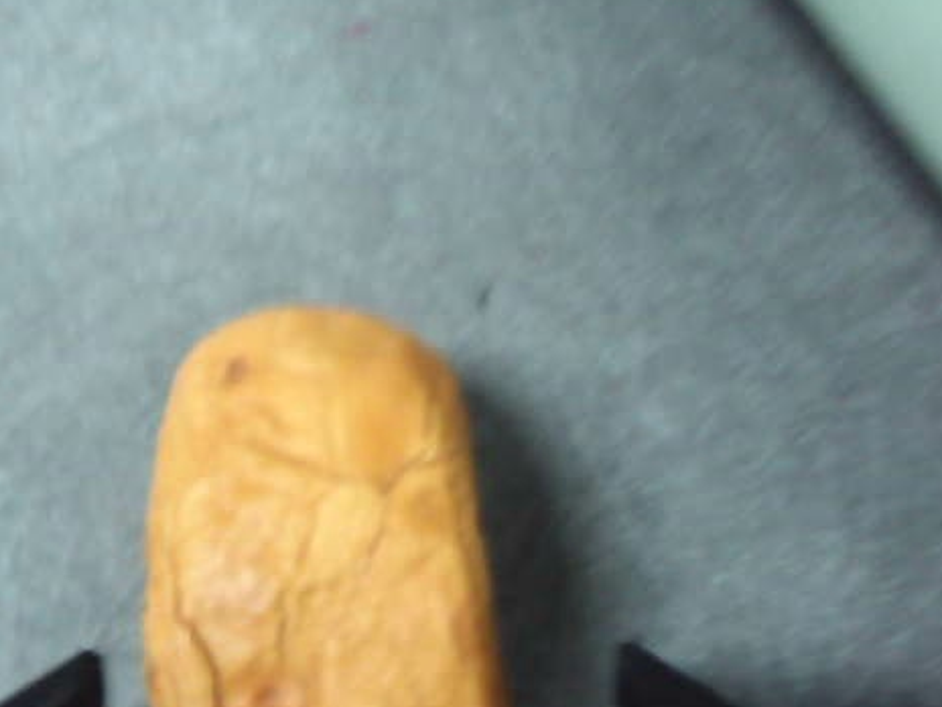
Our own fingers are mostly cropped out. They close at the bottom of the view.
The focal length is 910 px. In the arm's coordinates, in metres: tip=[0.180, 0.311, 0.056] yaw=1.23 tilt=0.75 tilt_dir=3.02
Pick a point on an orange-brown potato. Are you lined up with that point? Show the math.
Orange-brown potato: at (331, 705)
Spot straight below the gripper: (362, 677)
Gap right in the image: about 0.000 m
Gap up in the image: about -0.005 m
Image right, in the arm's axes = (cos(yaw), sin(yaw)) = (cos(1.23), sin(1.23)) = (0.334, 0.942)
Image up, in the arm's axes = (-sin(yaw), cos(yaw)) = (-0.942, 0.334)
Move = gap right * image right + gap up * image up = 0.000 * (0.334, 0.942) + (-0.005) * (-0.942, 0.334) = (0.005, -0.002) m
Goal = tip + move = (0.180, 0.311) + (0.005, -0.002) = (0.185, 0.309) m
Distance to move = sqrt(0.005^2 + (-0.002)^2) = 0.005 m
Lined up (within 0.02 m)? 0.005 < 0.02, so yes
